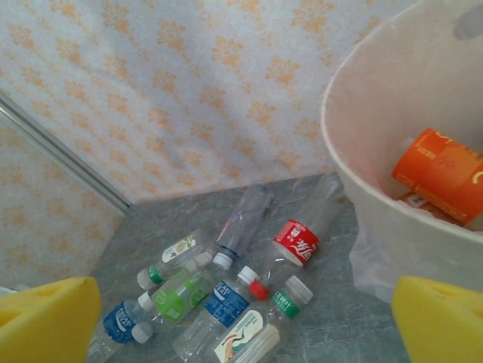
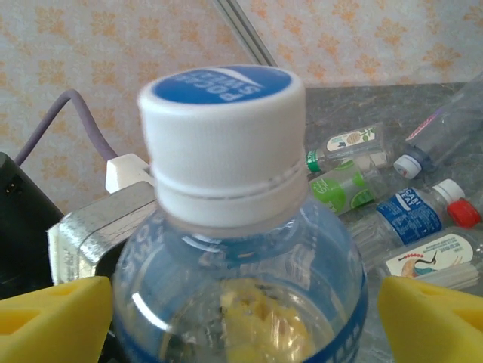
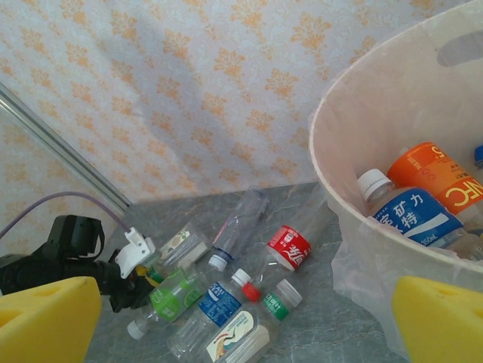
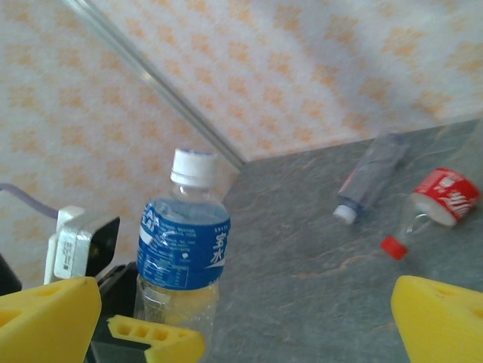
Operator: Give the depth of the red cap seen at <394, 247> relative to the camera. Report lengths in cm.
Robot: 37.4 centimetres
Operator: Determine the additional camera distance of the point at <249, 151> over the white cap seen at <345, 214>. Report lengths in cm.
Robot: 44.1 centimetres
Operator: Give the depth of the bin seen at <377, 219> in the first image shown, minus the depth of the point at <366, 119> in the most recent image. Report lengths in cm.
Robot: -44.0 centimetres
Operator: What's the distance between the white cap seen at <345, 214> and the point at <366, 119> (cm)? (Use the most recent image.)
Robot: 23.3 centimetres
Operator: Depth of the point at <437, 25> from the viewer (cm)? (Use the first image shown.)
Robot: 26.0 centimetres
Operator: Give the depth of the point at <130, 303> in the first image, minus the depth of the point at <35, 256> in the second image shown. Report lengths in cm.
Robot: 38.2 centimetres
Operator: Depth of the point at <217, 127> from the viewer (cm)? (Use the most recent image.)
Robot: 88.6 centimetres
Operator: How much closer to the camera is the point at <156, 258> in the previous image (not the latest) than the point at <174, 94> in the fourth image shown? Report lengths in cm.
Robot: 26.5 centimetres
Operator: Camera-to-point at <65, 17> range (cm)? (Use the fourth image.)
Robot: 69.1 centimetres
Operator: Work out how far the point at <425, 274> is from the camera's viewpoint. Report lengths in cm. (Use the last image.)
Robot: 36.7 centimetres
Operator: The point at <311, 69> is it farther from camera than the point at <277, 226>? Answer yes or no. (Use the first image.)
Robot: no
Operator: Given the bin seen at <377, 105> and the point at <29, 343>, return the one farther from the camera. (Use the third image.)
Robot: the bin seen at <377, 105>
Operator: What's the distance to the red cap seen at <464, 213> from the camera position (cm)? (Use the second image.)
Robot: 31.5 centimetres
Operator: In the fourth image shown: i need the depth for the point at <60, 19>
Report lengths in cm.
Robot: 68.5 centimetres
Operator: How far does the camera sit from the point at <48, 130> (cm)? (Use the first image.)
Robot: 75.4 centimetres
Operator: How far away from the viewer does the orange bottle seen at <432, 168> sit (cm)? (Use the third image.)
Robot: 28.2 centimetres
